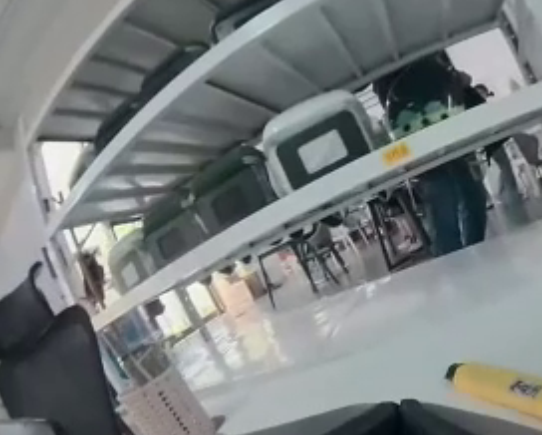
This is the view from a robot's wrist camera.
Input: What's the depth to point (198,162)?
a) 149.6 cm b) 245.7 cm
Output: a
Input: How far back from the lens is point (184,266)?
a) 33.9 cm b) 91.2 cm c) 55.6 cm d) 20.7 cm
Output: b
Input: Estimate depth: point (335,50).
a) 95.3 cm b) 43.9 cm
Output: a
